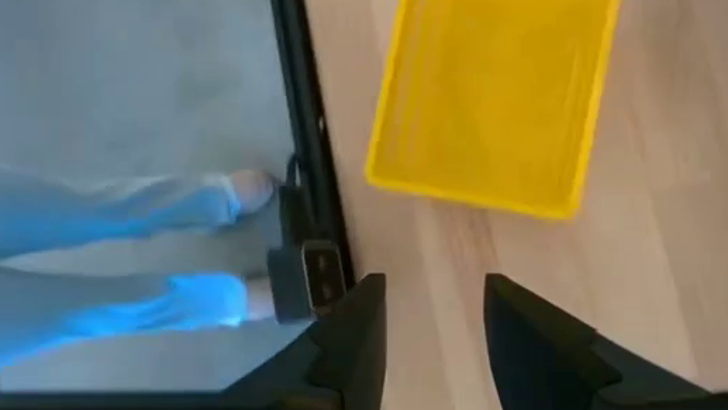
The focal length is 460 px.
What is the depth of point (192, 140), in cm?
100.2
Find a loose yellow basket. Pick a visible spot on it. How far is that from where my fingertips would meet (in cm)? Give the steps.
Where the fingertips would meet: pixel (441, 292), depth: about 10.9 cm
Loose yellow basket: pixel (497, 79), depth: about 28.7 cm
Ahead = object depth - fingertip depth = 28.7 - 10.9 = 17.8 cm
Right of the fingertips: about 5.3 cm
Down from the fingertips: about -10.3 cm
Straight-line distance = sqrt(ahead^2 + right^2 + down^2) = sqrt(17.8^2 + 5.3^2 + (-10.3)^2) = 21.2 cm
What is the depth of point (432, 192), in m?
0.237
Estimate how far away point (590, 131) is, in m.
0.217
